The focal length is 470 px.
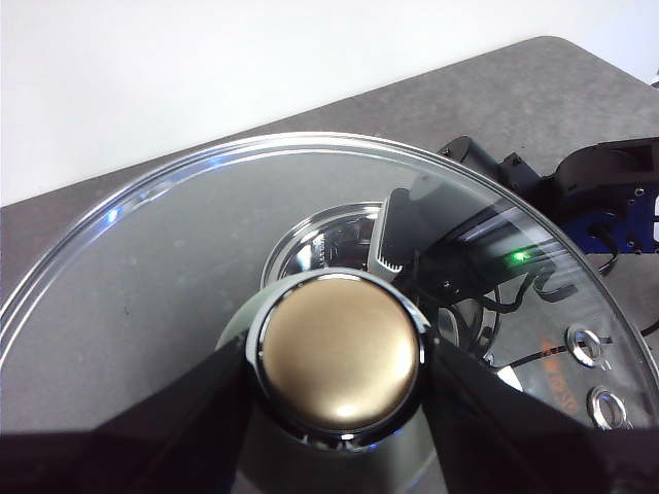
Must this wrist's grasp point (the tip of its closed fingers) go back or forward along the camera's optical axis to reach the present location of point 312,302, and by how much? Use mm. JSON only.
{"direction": "back", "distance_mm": 21}

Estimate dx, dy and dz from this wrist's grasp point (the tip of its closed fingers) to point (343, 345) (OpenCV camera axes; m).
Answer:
(0.002, -0.005, -0.027)

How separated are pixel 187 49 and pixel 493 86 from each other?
1.973ft

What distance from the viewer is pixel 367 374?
103 mm

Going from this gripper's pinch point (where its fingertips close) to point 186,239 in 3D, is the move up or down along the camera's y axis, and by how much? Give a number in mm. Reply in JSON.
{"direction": "up", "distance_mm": 30}

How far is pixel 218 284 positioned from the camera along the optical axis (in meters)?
0.192

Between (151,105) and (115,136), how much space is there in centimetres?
7.3

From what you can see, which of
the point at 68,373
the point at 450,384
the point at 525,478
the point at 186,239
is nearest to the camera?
the point at 525,478

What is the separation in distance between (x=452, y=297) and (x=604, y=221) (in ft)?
0.617

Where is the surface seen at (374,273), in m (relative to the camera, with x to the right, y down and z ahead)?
(0.017, 0.012, 0.216)

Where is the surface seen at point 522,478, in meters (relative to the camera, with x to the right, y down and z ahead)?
(0.028, 0.035, 0.071)

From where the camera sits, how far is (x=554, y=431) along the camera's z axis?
70 mm

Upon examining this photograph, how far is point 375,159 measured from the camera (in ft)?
0.699

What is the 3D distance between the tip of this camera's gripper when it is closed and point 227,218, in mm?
87

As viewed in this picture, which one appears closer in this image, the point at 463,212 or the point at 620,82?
the point at 463,212

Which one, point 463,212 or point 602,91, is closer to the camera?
point 463,212

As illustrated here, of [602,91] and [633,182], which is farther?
[602,91]

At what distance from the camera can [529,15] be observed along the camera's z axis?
3.358ft

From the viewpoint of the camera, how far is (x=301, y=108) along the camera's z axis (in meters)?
0.875

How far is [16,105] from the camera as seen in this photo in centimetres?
62.7

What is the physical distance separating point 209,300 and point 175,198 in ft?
0.142

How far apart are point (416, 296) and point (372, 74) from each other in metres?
0.780

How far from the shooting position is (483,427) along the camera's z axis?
3.30 inches

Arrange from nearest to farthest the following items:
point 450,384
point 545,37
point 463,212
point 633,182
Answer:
point 450,384
point 463,212
point 633,182
point 545,37

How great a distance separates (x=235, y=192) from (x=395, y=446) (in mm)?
124

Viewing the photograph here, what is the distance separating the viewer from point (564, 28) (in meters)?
1.101

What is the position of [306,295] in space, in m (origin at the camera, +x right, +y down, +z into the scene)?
(-0.007, 0.012, 0.113)
